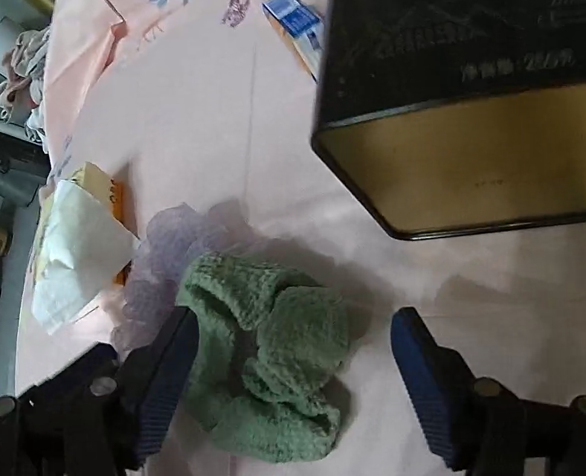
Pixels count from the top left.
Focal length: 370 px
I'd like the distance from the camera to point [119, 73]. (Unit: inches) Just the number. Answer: 17.9
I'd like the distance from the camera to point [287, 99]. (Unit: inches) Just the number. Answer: 9.9
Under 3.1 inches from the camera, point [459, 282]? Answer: No
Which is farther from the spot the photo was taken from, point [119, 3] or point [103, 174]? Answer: point [119, 3]
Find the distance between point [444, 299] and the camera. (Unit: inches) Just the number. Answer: 5.9
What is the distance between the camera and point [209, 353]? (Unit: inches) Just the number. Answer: 6.2
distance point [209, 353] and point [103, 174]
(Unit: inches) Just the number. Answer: 9.4
